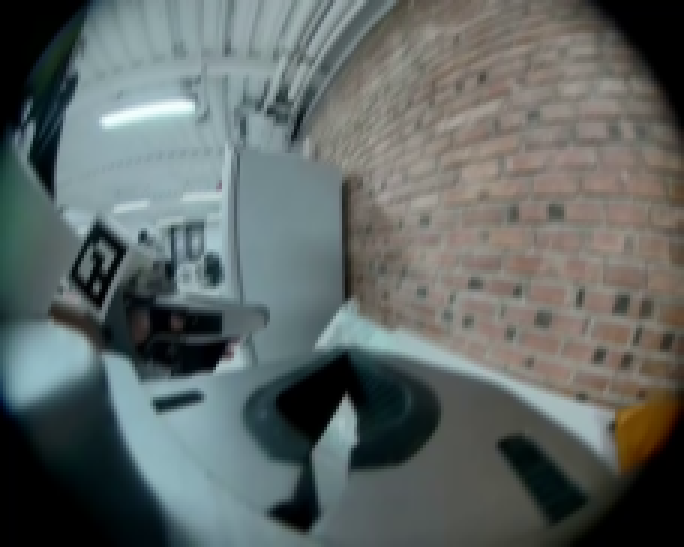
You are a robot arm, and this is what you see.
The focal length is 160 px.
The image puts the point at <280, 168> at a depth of 595 mm.
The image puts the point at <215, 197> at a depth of 2862 mm.
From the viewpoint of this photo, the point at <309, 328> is 745 mm away.
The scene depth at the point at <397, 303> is 621 mm.
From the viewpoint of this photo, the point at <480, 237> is 343 mm away.
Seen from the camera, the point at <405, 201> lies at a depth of 539 mm.
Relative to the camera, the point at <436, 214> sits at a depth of 443 mm.
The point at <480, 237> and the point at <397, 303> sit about 381 mm from each other.
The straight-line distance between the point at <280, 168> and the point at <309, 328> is 738 mm.
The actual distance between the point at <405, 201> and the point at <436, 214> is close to 138 mm.
